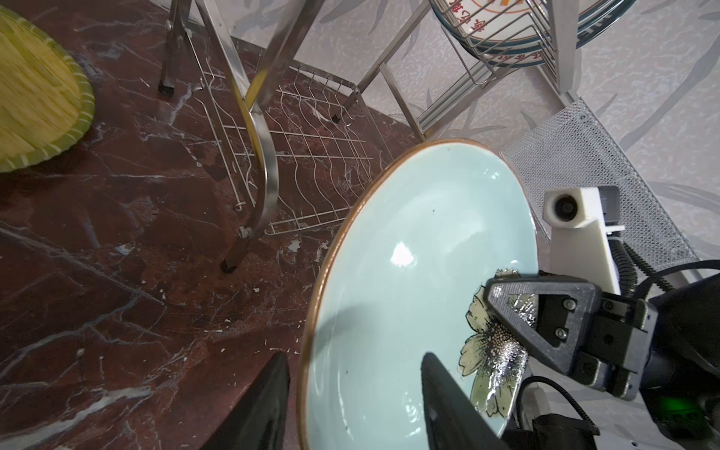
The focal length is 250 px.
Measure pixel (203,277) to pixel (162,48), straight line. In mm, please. Just about 308 millimetres.
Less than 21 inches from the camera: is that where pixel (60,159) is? Yes
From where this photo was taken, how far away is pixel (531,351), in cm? Somewhere near 17.8 centimetres.
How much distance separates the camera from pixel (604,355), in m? Somewhere near 0.170 metres.
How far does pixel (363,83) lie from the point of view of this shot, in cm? It's about 49.1 centimetres away.
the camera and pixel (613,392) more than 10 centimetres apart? Yes
